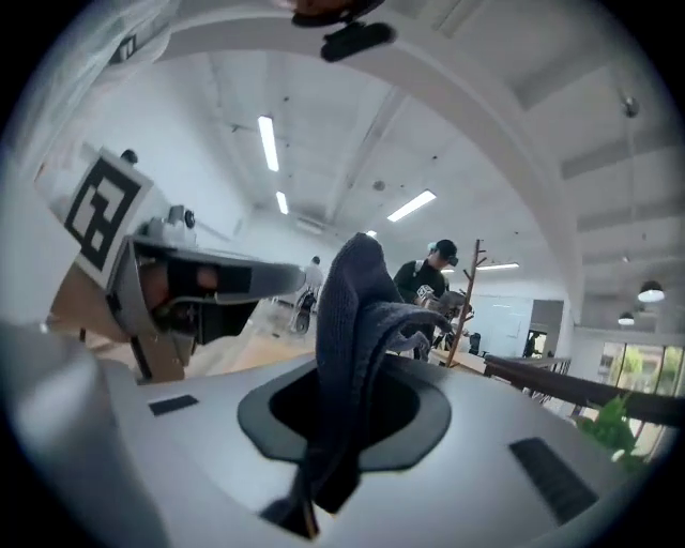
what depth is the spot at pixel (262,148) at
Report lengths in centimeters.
274.3 cm
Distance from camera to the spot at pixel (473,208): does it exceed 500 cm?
no
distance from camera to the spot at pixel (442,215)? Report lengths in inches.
140.8 in
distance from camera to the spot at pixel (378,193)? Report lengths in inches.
143.1 in
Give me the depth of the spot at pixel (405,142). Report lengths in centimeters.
213.3 cm
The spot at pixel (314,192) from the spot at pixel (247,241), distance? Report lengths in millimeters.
2985 mm
